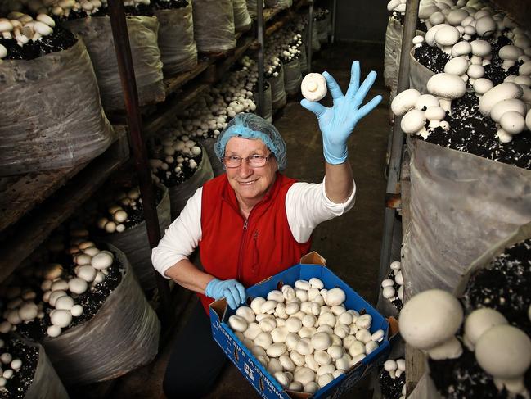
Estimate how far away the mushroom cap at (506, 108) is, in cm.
93.4
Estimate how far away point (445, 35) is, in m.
1.36
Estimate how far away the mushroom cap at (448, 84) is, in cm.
109.7
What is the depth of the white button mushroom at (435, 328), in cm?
56.1
